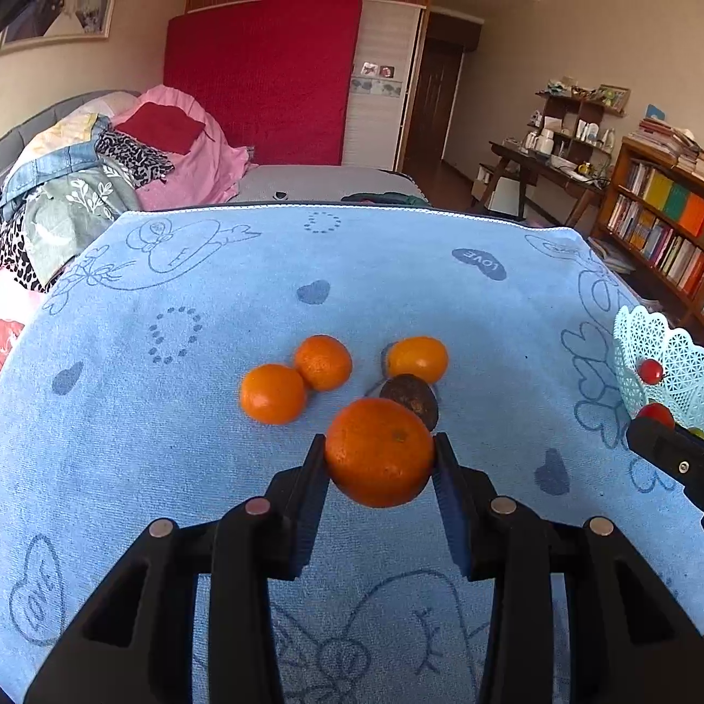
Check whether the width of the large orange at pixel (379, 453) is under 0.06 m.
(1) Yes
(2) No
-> 1
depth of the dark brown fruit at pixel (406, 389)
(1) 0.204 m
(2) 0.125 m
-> 1
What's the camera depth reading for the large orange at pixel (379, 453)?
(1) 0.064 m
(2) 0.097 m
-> 2
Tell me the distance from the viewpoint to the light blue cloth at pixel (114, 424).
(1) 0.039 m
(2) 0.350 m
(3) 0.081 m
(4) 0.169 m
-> 4
